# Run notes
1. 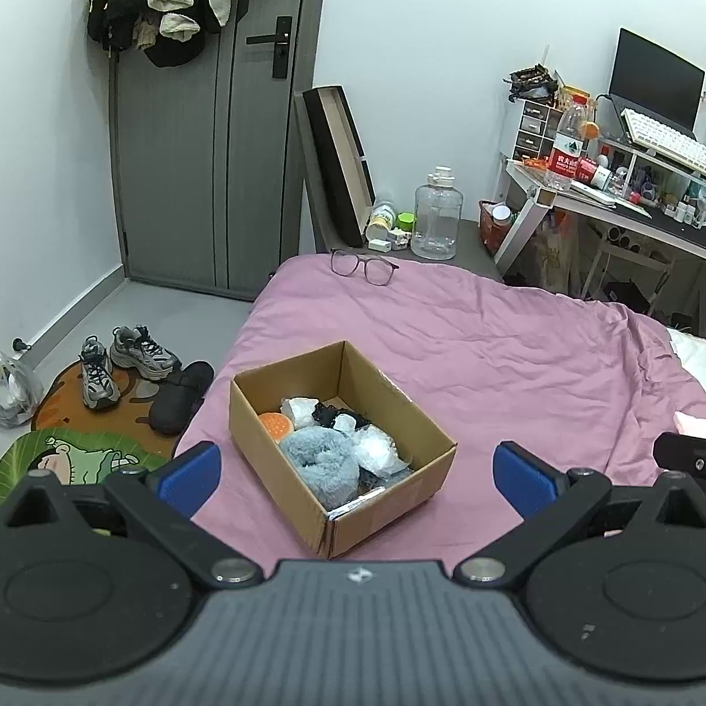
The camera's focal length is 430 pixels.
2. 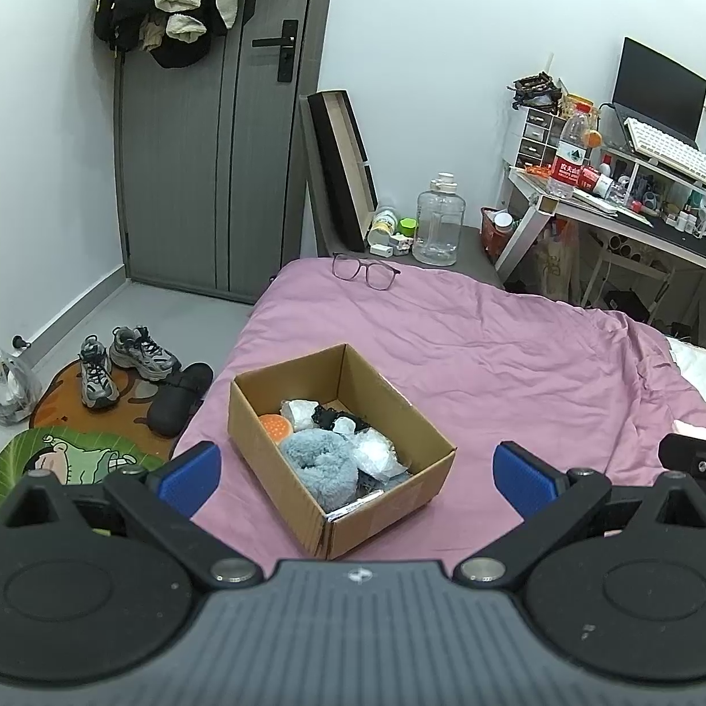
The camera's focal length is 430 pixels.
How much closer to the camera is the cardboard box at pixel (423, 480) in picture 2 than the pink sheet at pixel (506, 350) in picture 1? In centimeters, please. 31.0
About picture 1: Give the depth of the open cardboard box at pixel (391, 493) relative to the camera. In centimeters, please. 36.5
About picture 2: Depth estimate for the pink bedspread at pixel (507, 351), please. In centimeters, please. 71.3
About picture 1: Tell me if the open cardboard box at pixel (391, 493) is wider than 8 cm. Yes
